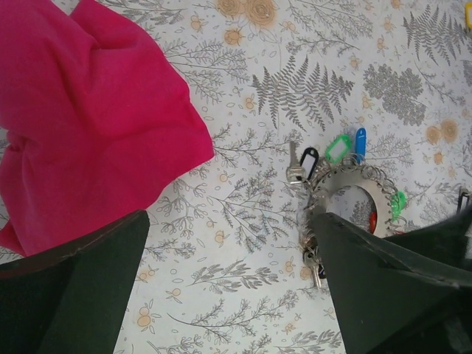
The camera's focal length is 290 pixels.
Hit the green tag at pixel [340, 147] from its right side, as seen in the image: would it move toward the picture's middle?
yes
If I push the green tag at pixel [340, 147] from its left side, will it move toward the centre or away from the centre of the photo?
away from the centre
